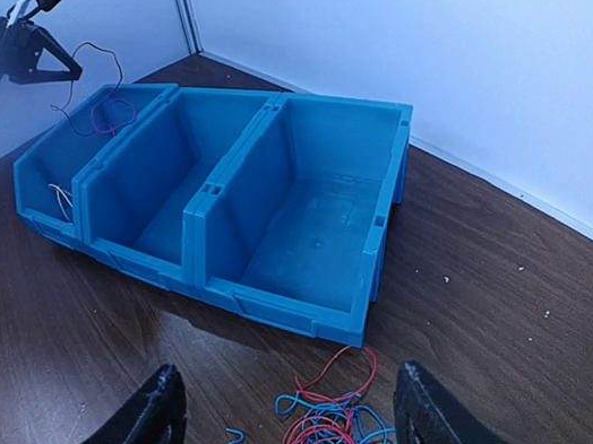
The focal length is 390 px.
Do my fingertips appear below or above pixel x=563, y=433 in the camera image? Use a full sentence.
In the camera image, the fingertips are above pixel x=563, y=433.

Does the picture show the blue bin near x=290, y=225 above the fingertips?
Yes.

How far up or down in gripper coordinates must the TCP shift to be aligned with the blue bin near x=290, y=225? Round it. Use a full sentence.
The up/down move of the end effector in its own frame that lines it up with the blue bin near x=290, y=225 is 0.13 metres down.

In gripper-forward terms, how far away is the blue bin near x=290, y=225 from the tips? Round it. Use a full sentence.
Depth-wise, along the approach, the blue bin near x=290, y=225 lies in front of the fingers by 0.32 metres.

